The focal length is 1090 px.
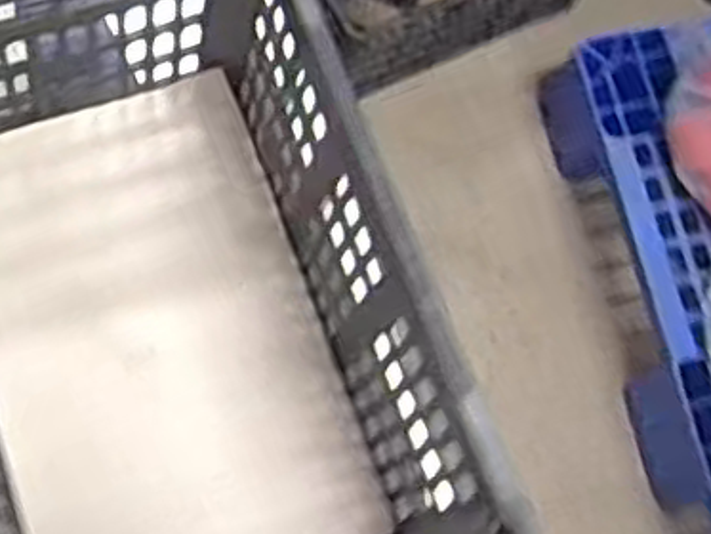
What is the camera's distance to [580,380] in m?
1.514

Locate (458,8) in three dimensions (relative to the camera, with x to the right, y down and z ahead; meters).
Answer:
(0.129, -0.337, 1.452)

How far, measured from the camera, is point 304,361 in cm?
79.5

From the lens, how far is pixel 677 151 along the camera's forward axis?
4.567ft

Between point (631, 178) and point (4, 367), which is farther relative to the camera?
point (631, 178)

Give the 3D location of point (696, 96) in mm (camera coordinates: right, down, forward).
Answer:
(397, -203, 1365)

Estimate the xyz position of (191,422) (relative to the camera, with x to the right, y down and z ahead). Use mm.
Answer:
(-119, 112, 780)

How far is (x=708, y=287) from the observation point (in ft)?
4.501

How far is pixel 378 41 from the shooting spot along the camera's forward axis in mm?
1432

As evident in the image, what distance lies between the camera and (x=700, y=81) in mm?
1402

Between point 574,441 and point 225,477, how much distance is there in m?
0.806

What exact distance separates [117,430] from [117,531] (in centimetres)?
7.0

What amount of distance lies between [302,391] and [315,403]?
0.041ft

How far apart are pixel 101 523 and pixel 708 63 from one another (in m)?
1.014

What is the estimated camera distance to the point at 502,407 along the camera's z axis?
148.4 centimetres

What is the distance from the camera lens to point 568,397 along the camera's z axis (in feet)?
4.922

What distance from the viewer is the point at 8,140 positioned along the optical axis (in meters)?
0.800

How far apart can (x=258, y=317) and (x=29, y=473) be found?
197 millimetres

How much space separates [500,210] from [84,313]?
85.1 centimetres
